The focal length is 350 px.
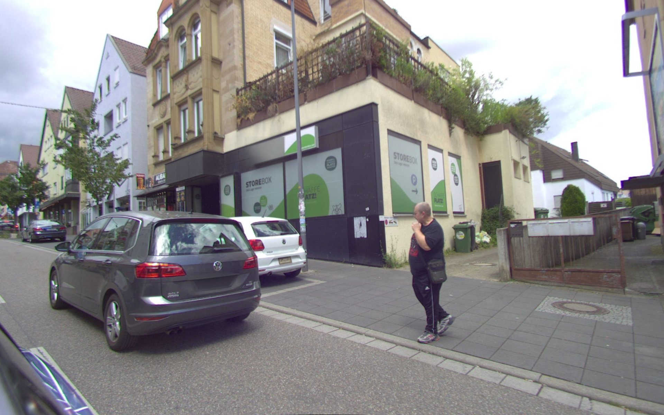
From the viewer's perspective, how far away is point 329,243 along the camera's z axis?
10858 mm

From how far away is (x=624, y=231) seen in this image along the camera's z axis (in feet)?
21.4

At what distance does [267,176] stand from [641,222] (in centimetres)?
1707

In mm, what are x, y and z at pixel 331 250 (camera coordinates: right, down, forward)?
(142, 1347, 10855)

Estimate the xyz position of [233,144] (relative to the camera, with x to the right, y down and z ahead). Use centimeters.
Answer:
(-398, -258, 1476)

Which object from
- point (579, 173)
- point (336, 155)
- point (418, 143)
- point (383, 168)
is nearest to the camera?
point (383, 168)

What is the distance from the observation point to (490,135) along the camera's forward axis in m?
17.1

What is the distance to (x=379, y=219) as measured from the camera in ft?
31.6

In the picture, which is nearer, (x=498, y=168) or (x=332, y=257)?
(x=332, y=257)

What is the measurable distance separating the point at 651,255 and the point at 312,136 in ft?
39.3

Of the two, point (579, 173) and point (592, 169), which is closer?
point (579, 173)

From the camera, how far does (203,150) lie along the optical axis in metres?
14.4

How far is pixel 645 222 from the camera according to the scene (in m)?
15.9

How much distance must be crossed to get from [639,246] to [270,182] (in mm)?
14698

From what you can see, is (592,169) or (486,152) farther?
(592,169)

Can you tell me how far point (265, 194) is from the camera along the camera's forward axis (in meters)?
13.1

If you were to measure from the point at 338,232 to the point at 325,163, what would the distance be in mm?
2224

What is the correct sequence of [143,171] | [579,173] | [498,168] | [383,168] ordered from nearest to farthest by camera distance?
[383,168], [498,168], [143,171], [579,173]

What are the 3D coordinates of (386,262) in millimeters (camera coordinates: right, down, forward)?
(1672, 1527, 9687)

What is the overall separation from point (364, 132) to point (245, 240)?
252 inches

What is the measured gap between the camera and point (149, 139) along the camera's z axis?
20.4 meters

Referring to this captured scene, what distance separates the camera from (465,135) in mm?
16045

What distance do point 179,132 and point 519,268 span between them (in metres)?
15.3
